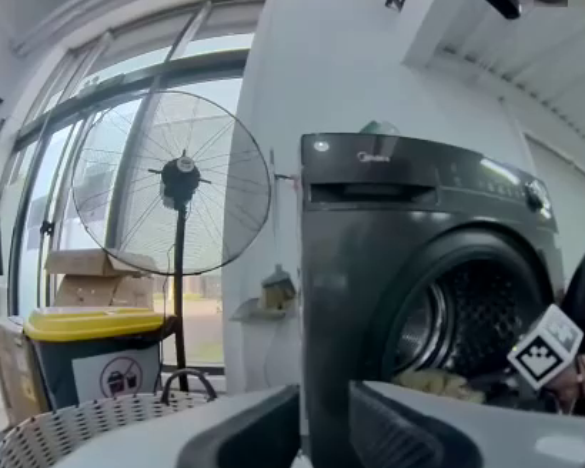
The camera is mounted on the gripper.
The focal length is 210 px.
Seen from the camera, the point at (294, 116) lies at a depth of 1.246m.
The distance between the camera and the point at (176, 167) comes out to 0.824m.
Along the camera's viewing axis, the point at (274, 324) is 0.726m out.
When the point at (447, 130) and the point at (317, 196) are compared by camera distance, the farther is the point at (447, 130).
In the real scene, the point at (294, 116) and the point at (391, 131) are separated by 1.043m, point to point.
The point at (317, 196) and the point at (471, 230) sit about 0.245m from each other.
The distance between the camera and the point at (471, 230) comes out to 0.273m.
